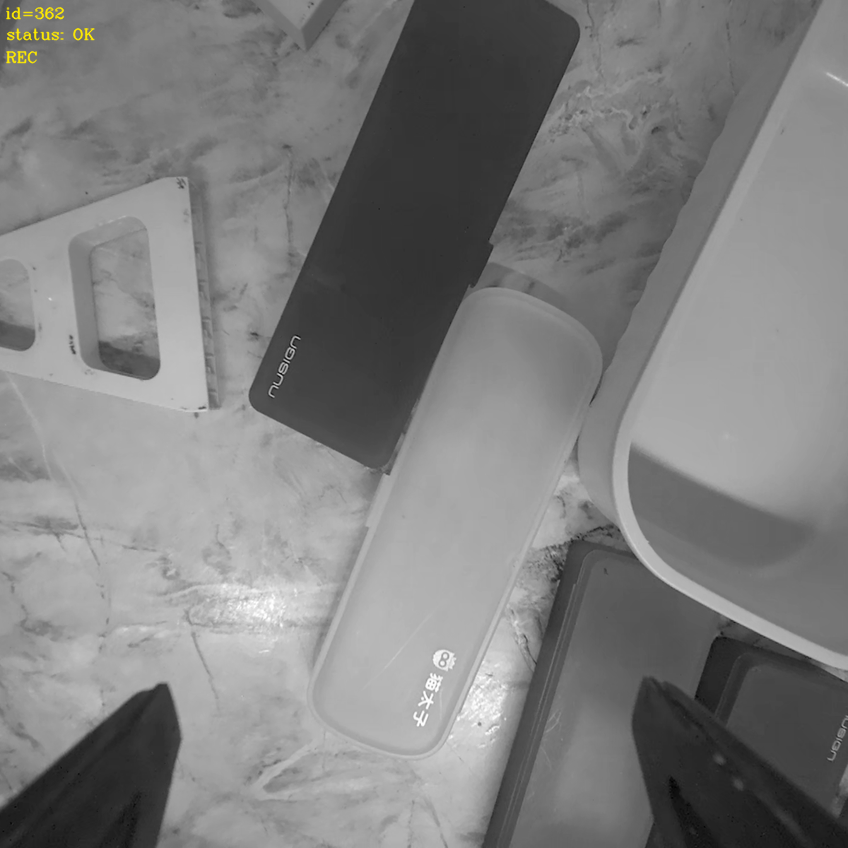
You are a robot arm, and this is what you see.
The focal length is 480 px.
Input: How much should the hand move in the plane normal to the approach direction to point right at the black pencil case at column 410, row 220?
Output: Jog 2 millimeters to the right and 74 millimeters up.
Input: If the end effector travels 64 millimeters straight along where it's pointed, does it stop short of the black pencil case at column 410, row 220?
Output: Yes.
